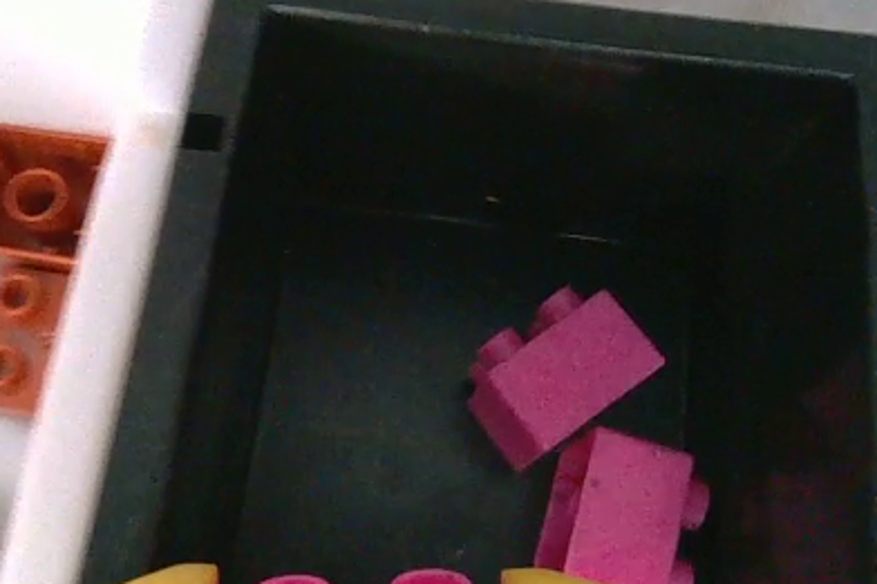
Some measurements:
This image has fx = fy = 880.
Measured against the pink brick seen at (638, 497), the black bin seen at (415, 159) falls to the left in the image.
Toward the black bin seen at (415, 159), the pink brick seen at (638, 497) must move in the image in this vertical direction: up.
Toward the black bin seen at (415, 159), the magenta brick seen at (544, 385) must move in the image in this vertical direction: up.
